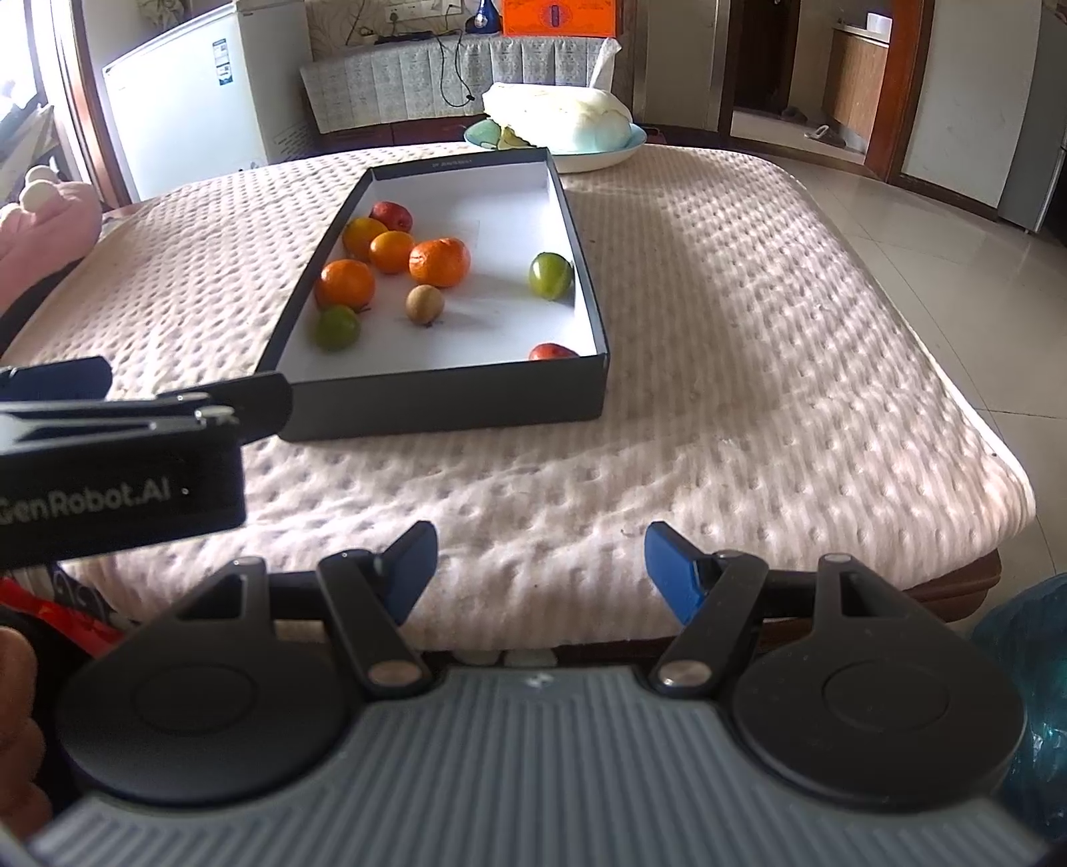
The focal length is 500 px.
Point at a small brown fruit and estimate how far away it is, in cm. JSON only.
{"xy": [424, 304], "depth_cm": 28.9}
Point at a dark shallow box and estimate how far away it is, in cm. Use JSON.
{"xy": [466, 401], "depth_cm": 22.8}
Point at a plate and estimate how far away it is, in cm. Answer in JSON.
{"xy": [601, 157], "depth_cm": 45.3}
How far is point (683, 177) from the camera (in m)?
0.48
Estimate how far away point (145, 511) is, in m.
0.06
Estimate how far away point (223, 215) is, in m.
0.48
